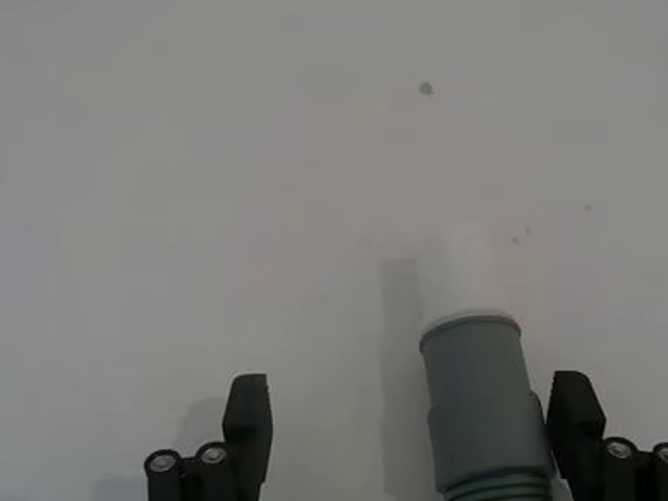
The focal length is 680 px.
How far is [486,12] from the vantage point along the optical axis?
0.908ft

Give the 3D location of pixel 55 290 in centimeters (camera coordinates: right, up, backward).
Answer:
(-8.2, -1.2, -20.5)

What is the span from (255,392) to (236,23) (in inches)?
6.36

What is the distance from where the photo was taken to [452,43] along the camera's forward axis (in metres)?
0.266

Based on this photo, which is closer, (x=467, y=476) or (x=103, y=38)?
(x=467, y=476)

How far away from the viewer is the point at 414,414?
18.4 cm

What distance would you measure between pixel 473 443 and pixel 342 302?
0.064 m

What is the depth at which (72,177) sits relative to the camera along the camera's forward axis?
0.229 m

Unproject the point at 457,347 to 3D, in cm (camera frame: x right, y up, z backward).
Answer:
(3.1, -2.4, -16.4)

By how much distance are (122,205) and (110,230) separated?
0.010 m

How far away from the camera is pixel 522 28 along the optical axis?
273 mm

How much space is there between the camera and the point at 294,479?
0.174 meters

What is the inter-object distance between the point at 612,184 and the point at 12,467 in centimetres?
20.3

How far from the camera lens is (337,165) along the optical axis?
0.232 meters

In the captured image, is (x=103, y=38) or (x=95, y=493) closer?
(x=95, y=493)

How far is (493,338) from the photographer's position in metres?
0.165

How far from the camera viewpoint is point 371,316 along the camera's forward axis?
201 millimetres

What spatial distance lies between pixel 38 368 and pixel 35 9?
0.500ft

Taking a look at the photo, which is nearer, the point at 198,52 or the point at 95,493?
the point at 95,493

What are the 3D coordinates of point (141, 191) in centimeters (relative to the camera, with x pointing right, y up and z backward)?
(-6.1, 1.9, -22.5)
